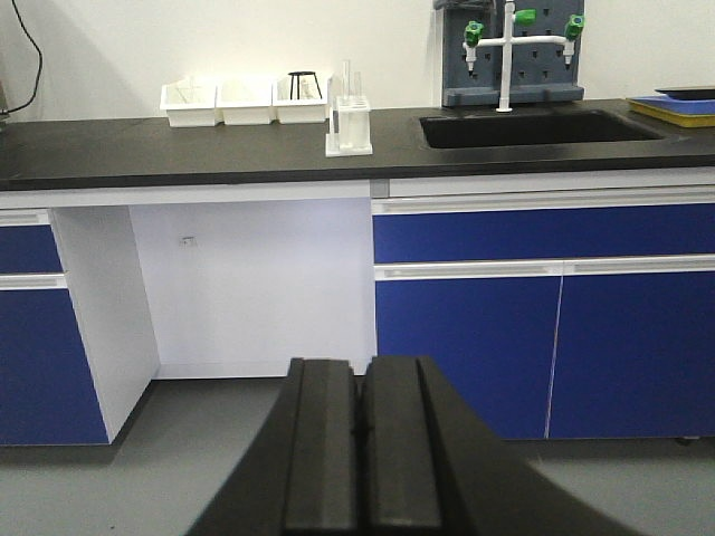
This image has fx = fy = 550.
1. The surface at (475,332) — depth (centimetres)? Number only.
120.2
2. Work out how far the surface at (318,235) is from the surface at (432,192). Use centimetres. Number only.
50.1
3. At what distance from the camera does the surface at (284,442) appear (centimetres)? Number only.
8.6
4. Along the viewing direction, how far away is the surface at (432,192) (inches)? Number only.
42.6
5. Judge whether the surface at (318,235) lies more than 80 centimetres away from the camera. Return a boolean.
True
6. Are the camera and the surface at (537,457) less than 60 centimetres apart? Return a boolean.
False
